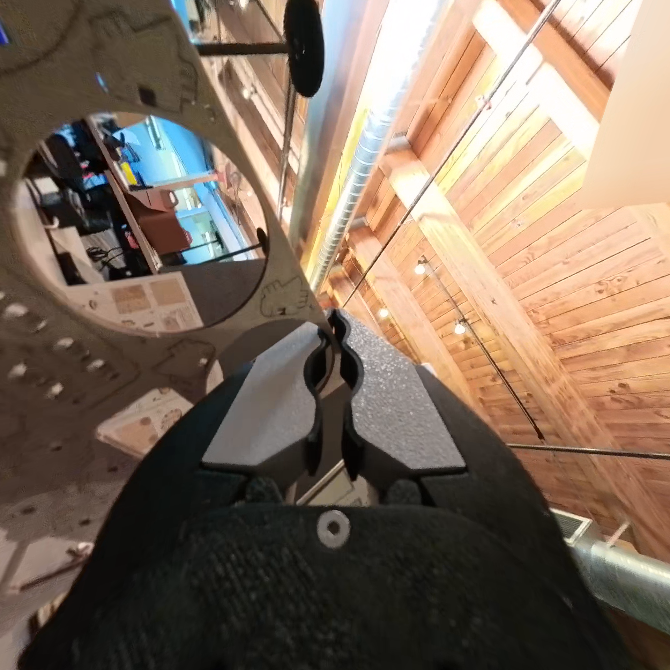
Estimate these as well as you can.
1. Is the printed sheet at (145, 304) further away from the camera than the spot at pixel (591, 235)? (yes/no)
No.
